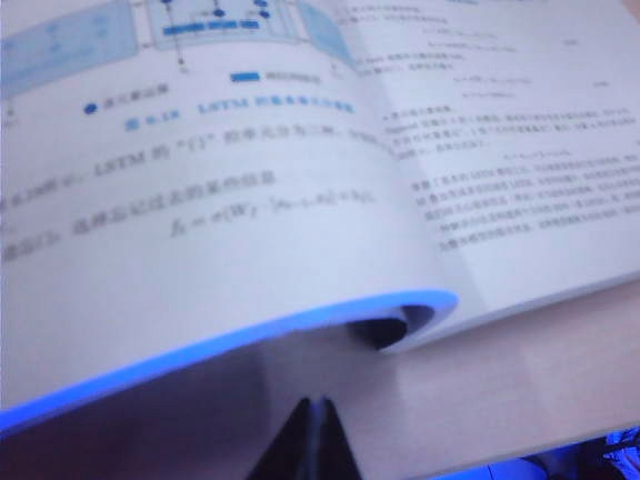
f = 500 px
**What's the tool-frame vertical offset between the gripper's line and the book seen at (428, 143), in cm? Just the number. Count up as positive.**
+1.6

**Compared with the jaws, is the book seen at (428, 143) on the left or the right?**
right

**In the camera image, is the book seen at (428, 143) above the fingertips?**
yes

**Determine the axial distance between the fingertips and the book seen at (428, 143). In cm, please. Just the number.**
10.1

